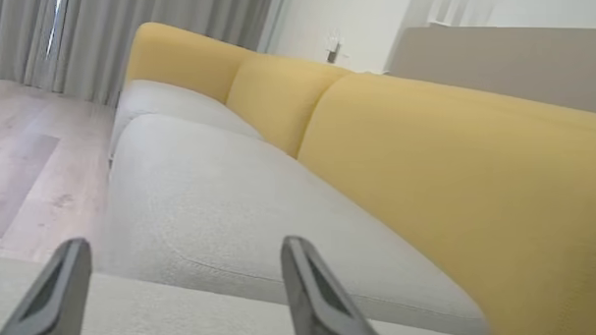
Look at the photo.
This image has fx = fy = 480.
Relative to the camera, the spot at 39,134 sits at a depth of 2.09 m.
Between the spot at 36,72 and the spot at 413,52, the one closer to the camera is the spot at 413,52.
The distance between the camera and the spot at 299,0 comes out to 3.14 m.
The spot at 39,134 and the spot at 454,311 are 1.99 m apart.
In the real scene, the spot at 563,2 and the spot at 413,52 are separated by 0.45 m, point to point.
The spot at 452,9 has a depth from the camera of 1.97 m.
